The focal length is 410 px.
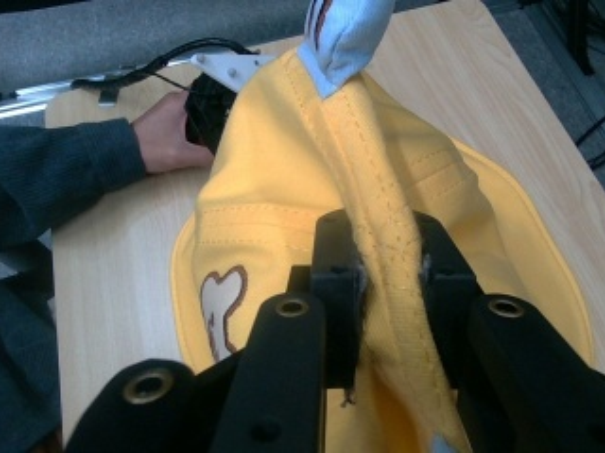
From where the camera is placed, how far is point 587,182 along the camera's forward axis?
0.445 meters

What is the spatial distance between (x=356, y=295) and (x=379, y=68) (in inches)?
19.82

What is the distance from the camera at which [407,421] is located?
86mm

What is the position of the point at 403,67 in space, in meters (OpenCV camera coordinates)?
(0.132, -0.208, 0.526)

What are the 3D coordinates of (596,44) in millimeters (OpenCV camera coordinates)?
(967, -600, 1269)

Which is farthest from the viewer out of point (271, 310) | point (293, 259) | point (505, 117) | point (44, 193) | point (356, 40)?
point (505, 117)

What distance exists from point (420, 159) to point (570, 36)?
147.0 centimetres

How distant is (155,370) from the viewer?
0.204 ft

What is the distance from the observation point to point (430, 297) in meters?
0.080

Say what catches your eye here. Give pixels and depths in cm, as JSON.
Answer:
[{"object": "yellow fabric", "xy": [379, 255], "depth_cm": 8.8}]

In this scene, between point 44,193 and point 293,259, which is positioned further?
point 44,193

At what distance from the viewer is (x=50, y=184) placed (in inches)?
16.09

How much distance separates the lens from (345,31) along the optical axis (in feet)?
0.300

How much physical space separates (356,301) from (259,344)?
25 mm

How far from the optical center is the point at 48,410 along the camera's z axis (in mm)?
413

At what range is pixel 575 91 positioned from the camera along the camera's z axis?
121.6 cm

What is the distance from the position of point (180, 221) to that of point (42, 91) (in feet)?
3.824

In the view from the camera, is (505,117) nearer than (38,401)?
No
